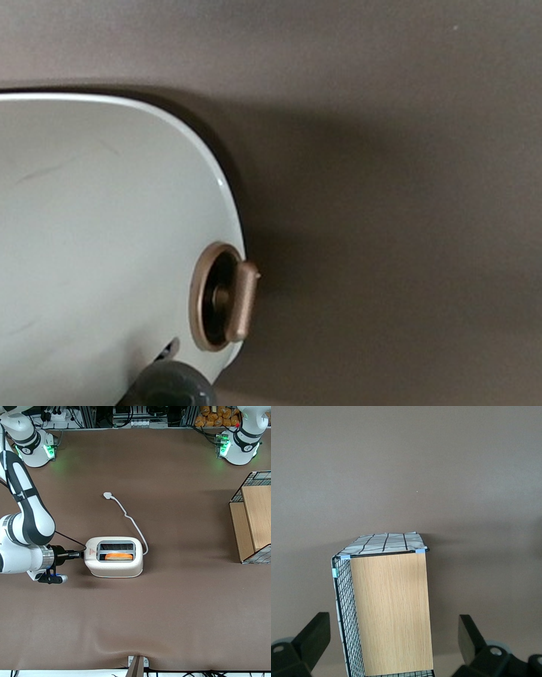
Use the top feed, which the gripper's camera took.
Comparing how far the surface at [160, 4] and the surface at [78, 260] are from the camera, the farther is the surface at [160, 4].
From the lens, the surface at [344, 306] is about 24.2 cm away.
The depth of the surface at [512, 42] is 18.6 cm.
